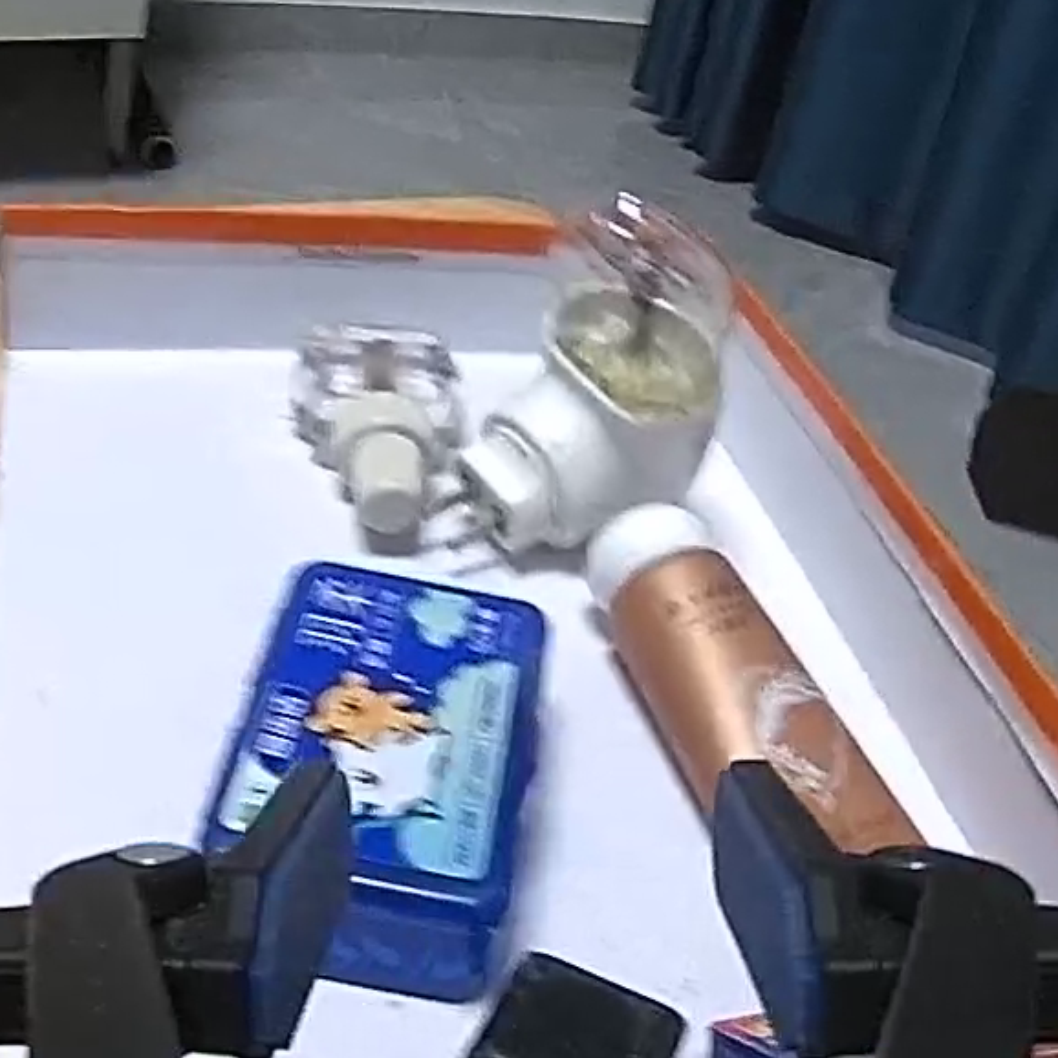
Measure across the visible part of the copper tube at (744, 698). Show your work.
Real span ≈ 3.8 cm
Endpoints: (668, 752), (799, 661)
Span in pixels = sqrt((799 - 668)^2 + (752 - 661)^2) = 160 px
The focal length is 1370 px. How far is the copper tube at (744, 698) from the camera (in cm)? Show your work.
Depth = focal length * real span / span in pixels = 1370 * 3.8 / 160 = 32.5 cm
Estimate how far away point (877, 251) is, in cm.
159.5
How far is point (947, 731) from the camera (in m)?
0.33
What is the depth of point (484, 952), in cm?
24.4
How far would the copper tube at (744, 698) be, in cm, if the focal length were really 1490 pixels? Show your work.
Depth = focal length * real span / span in pixels = 1490 * 3.8 / 160 = 35.4 cm
